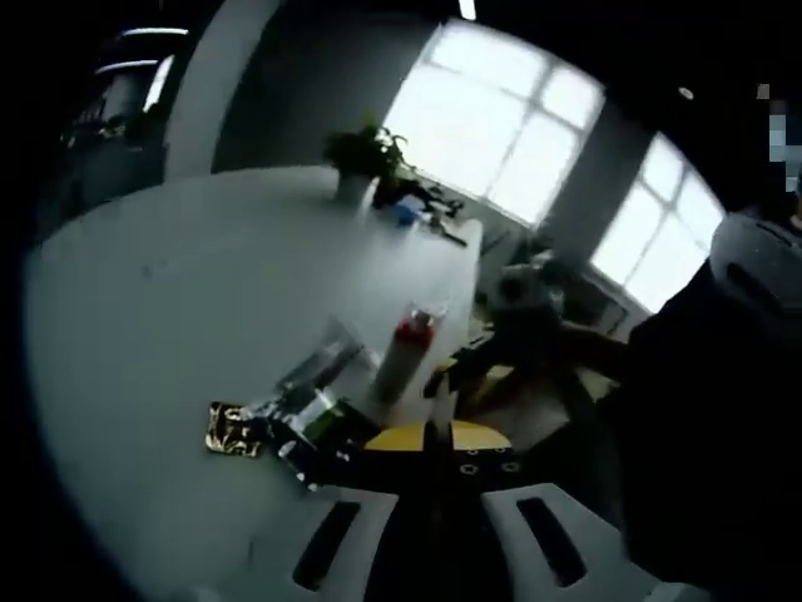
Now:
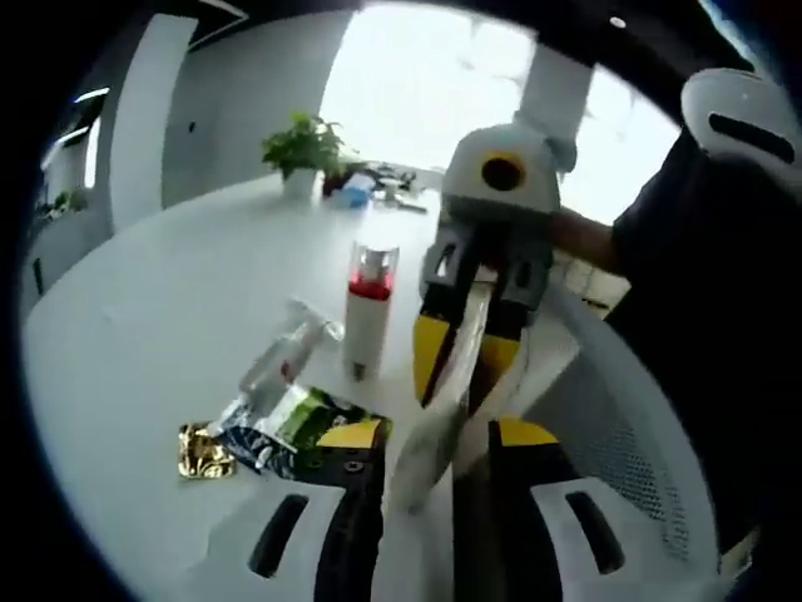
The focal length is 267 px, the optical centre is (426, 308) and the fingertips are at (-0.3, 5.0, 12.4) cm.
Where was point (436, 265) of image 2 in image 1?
[470, 343]
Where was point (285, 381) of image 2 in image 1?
[315, 387]
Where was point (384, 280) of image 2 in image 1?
[426, 336]
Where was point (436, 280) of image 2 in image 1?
[466, 347]
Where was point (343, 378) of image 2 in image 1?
[368, 397]
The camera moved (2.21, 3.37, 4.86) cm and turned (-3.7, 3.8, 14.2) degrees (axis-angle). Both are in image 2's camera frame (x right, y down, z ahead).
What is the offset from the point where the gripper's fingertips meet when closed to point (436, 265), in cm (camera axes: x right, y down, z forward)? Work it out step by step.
Match in image 1: (470, 343)
Lens distortion: small
Without the rotation = (470, 343) rotated by (3.7, -3.8, -14.2) degrees = (457, 316)
Disparity in y = 316 - 265 = 51 px
Pixels from centre = 316 - 308 = 8 px
Depth = (focal length * move down - pixels from centre * move ahead) / disparity = (267 * 3.37 - 8 * 4.86) / 51 = (899.79 - 38.88) / 51 = 860.91 / 51 = 16.9 cm
Right of the camera = (x - centre x) * depth / focal length = (436 - 426) * 16.9 / 267 = 0.6 cm
Down from the camera = (y - centre y) * depth / focal length = (265 - 308) * 16.9 / 267 = -2.7 cm
From the fingertips = (right, down, depth) - fingertips = (0.6, -2.7, 16.9) - (-0.3, 5.0, 12.4) = (0.9, -7.7, 4.5) cm
Between the fingers? no
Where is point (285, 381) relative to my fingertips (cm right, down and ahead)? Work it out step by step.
Match in image 1: (315, 387)
Lens distortion: too large to triangulate
Depth by eye ≈ 25.3 cm
Right of the camera ≈ -15.5 cm
Down from the camera ≈ 8.0 cm
From the fingertips = (right, down, depth) - fingertips = (-15.5, 8.0, 25.3) - (-0.3, 5.0, 12.4) = (-15.2, 3.0, 12.9) cm
Between the fingers? no
